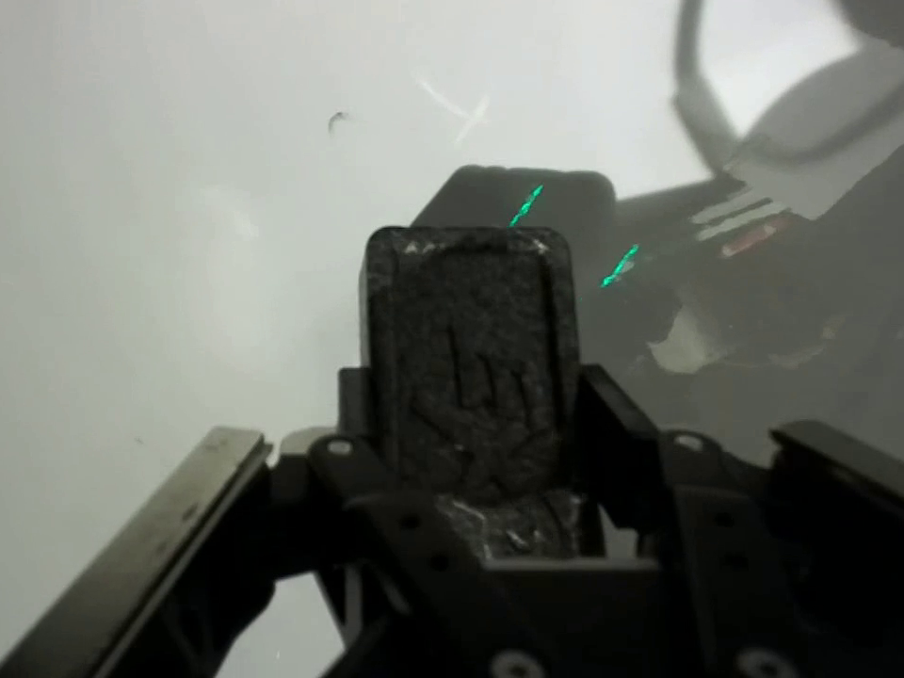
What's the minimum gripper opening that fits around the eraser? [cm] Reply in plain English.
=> About 4.9 cm across.
